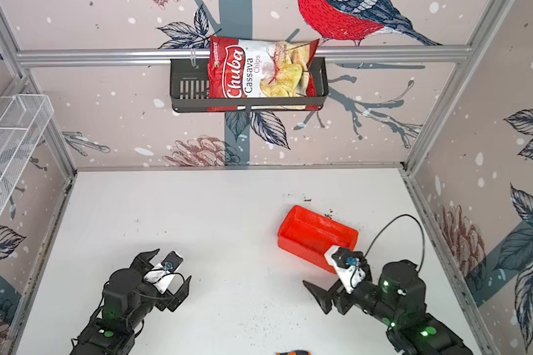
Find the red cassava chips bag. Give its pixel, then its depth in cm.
(238, 68), 89.2 cm
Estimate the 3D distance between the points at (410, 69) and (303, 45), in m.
0.362
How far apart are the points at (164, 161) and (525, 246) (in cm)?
102.4
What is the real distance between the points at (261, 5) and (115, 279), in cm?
72.9
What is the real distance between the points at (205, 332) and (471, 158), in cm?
84.7
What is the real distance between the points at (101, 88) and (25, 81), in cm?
19.5
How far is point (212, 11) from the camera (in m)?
0.897
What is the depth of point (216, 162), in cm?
126.2
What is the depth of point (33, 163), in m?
1.070
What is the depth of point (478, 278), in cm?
95.6
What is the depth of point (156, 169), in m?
1.262
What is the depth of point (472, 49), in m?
0.924
